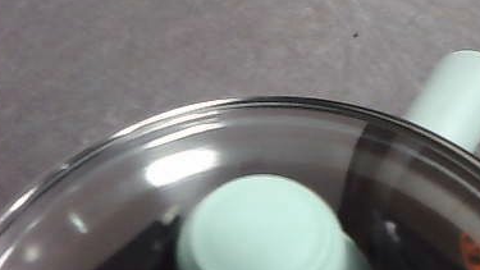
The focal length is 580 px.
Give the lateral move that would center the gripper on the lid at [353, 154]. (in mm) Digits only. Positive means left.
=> -23
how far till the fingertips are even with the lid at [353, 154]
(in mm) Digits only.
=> 60
